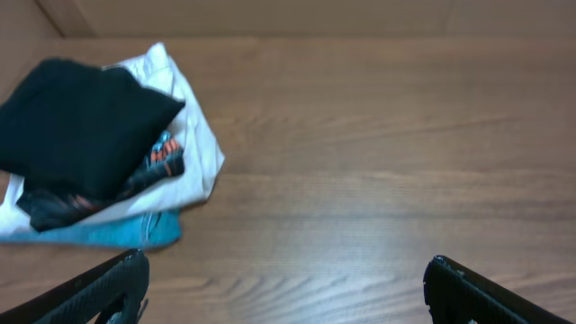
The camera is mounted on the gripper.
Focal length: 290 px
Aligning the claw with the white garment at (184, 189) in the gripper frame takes 14.7 cm left and 14.4 cm down.
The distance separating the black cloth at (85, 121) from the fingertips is 37.6 cm.
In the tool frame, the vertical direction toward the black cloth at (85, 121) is down.
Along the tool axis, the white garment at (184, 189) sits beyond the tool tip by 28.4 cm.
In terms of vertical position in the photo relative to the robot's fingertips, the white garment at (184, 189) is further up.
